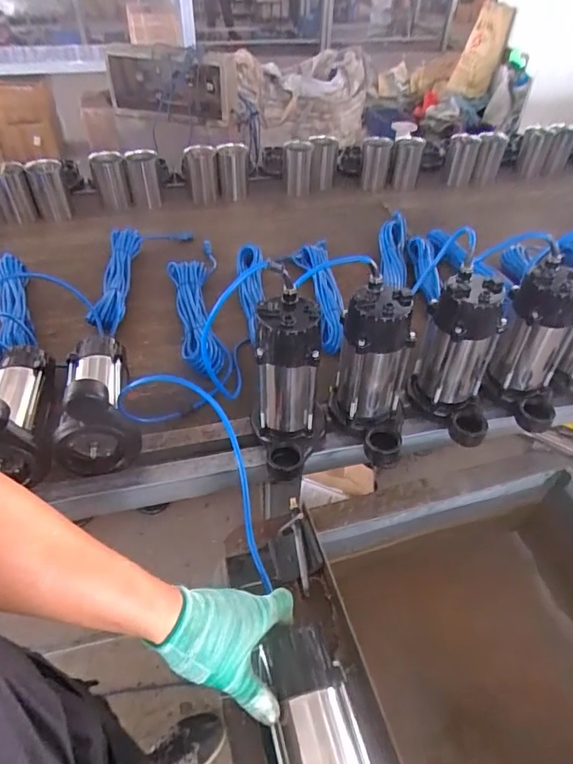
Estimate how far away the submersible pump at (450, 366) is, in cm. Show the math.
Opposite edges: (480, 274), (453, 441)
True span ≈ 26.2 cm
Apparent span = √((480 - 453)² + (441 - 274)²) = 169 px
Focal length ≈ 480 px
Distance = focal length × true span / apparent span = 480 × 26.2 / 169 = 74.4 cm
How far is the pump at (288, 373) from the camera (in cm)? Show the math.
Opposite edges: (289, 288), (289, 482)
True span ≈ 28.1 cm
Apparent span = 482 - 288 = 194 px
Distance = focal length × true span / apparent span = 480 × 28.1 / 194 = 69.5 cm
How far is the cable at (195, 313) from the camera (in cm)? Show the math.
Opposite edges: (192, 260), (221, 380)
True span ≈ 25.3 cm
Apparent span = √((221 - 192)² + (380 - 260)²) = 123 px
Distance = focal length × true span / apparent span = 480 × 25.3 / 123 = 98.7 cm
